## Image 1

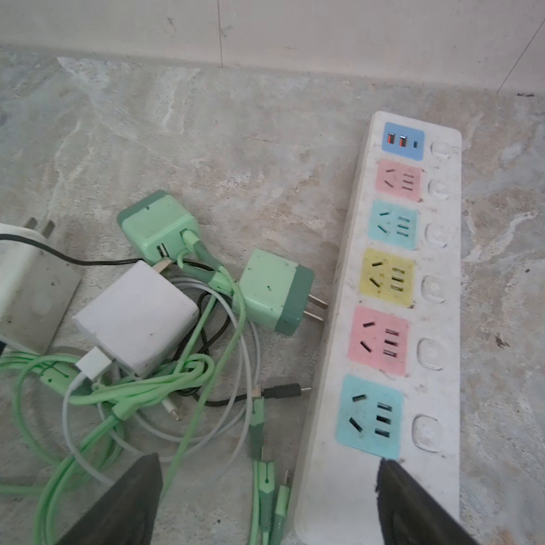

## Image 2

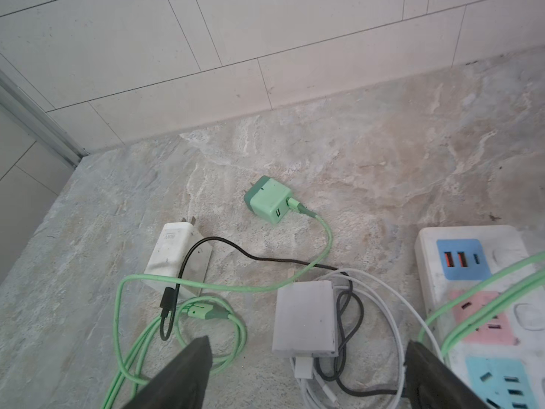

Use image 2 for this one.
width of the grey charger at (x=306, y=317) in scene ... 5cm
